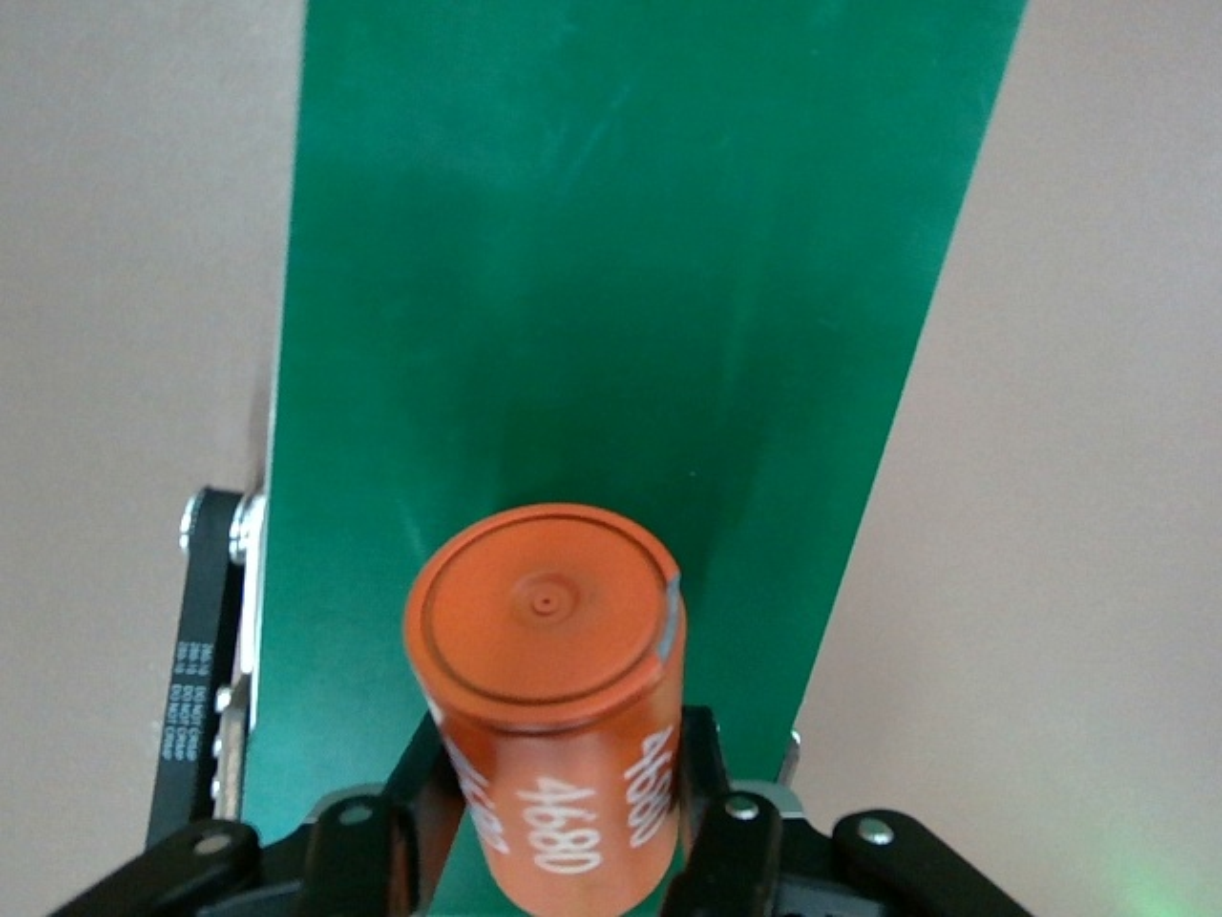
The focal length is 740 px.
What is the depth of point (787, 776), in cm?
23.0
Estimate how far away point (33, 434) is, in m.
0.225
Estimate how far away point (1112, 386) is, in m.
0.279
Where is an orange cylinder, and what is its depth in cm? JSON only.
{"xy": [554, 707], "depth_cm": 10.9}
